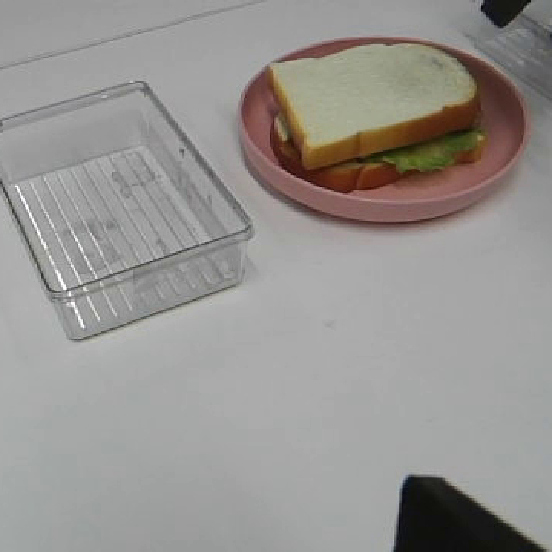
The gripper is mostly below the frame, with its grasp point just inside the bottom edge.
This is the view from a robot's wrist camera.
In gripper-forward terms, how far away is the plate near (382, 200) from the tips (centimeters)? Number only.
39.9
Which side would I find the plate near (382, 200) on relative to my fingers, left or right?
right
